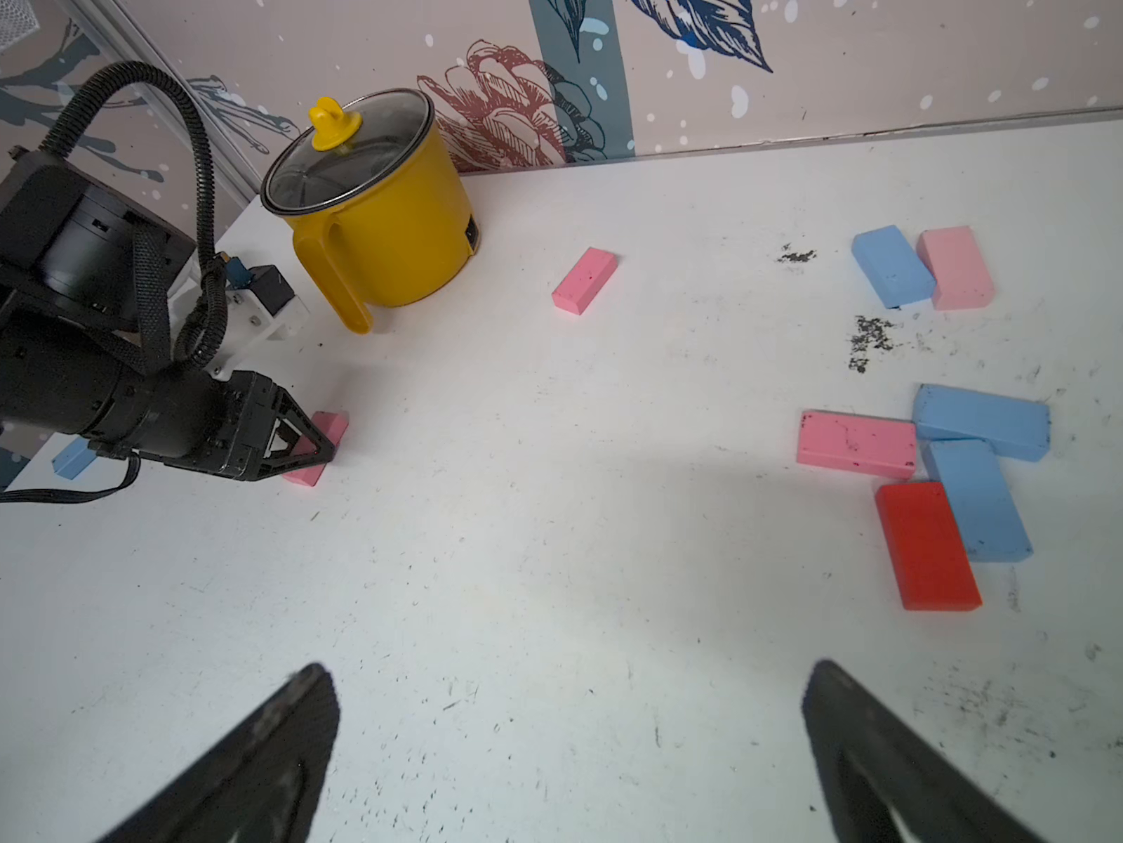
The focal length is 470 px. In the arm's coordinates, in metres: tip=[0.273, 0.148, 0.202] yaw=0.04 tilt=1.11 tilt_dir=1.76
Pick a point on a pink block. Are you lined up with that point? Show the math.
Pink block: at (851, 443)
Spot straight below the gripper: (674, 744)
Offset right in the picture ≈ 0.123 m
Offset up in the picture ≈ 0.139 m
Picture right, in the arm's axes = (cos(yaw), sin(yaw)) = (cos(0.04), sin(0.04)) = (0.999, 0.040)
Picture up, in the arm's axes = (-sin(yaw), cos(yaw)) = (-0.040, 0.999)
Move = offset right * picture right + offset up * picture up = 0.123 * (0.999, 0.040) + 0.139 * (-0.040, 0.999) = (0.117, 0.144) m
Goal = tip + move = (0.273, 0.148) + (0.117, 0.144) = (0.390, 0.292) m
Length of the move = sqrt(0.117^2 + 0.144^2) = 0.186 m
Lined up (within 0.02 m)? 0.186 >= 0.02, so no
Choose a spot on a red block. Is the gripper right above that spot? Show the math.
Red block: at (935, 581)
Spot straight below the gripper: (674, 744)
Offset right in the picture ≈ 0.140 m
Offset up in the picture ≈ 0.062 m
Picture right, in the arm's axes = (cos(yaw), sin(yaw)) = (cos(0.04), sin(0.04)) = (0.999, 0.040)
Picture up, in the arm's axes = (-sin(yaw), cos(yaw)) = (-0.040, 0.999)
Move = offset right * picture right + offset up * picture up = 0.140 * (0.999, 0.040) + 0.062 * (-0.040, 0.999) = (0.137, 0.068) m
Goal = tip + move = (0.273, 0.148) + (0.137, 0.068) = (0.410, 0.216) m
Length of the move = sqrt(0.137^2 + 0.068^2) = 0.153 m
Lined up (within 0.02 m)? 0.153 >= 0.02, so no
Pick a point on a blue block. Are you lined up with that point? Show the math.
Blue block: at (959, 461)
Spot straight below the gripper: (674, 744)
Offset right in the picture ≈ 0.173 m
Offset up in the picture ≈ 0.121 m
Picture right, in the arm's axes = (cos(yaw), sin(yaw)) = (cos(0.04), sin(0.04)) = (0.999, 0.040)
Picture up, in the arm's axes = (-sin(yaw), cos(yaw)) = (-0.040, 0.999)
Move = offset right * picture right + offset up * picture up = 0.173 * (0.999, 0.040) + 0.121 * (-0.040, 0.999) = (0.168, 0.128) m
Goal = tip + move = (0.273, 0.148) + (0.168, 0.128) = (0.441, 0.276) m
Length of the move = sqrt(0.168^2 + 0.128^2) = 0.211 m
Lined up (within 0.02 m)? 0.211 >= 0.02, so no
